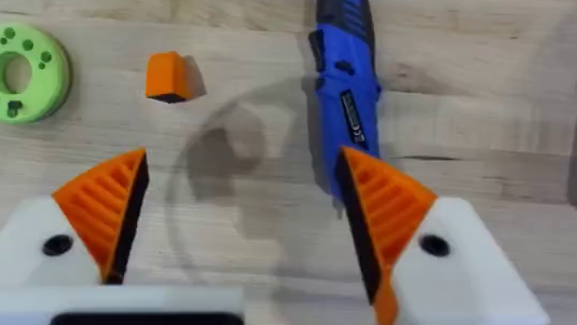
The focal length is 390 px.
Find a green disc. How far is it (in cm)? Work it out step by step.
Position in the image: (12, 39)
Endpoints: (16, 24), (16, 122)
Size in the image = 122 - 24 = 98 px
Physical size ≈ 8.6 cm
Depth = focal length · physical size / size in the image = 390 · 8.6 / 98 = 34.2 cm
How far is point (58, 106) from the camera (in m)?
0.366
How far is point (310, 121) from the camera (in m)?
0.365
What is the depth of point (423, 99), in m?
0.363
